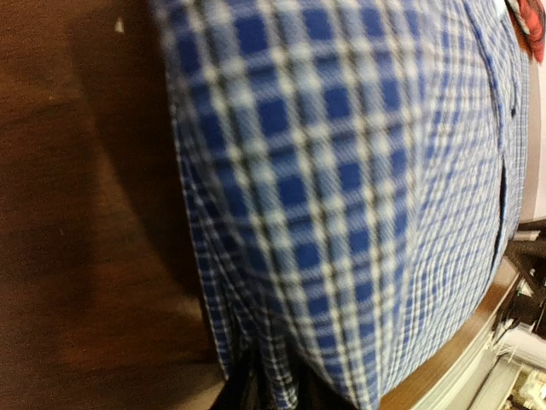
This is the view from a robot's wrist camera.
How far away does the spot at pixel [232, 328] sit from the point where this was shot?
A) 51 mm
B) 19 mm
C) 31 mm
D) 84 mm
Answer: D) 84 mm
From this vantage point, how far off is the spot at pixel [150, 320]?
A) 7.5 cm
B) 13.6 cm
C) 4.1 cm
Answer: A) 7.5 cm
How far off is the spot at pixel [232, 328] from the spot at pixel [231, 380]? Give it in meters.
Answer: 0.018 m
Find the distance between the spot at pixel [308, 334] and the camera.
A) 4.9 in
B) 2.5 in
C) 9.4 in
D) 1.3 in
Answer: B) 2.5 in
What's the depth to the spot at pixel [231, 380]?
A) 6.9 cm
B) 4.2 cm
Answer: A) 6.9 cm
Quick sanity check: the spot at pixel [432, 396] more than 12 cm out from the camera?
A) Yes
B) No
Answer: A) Yes
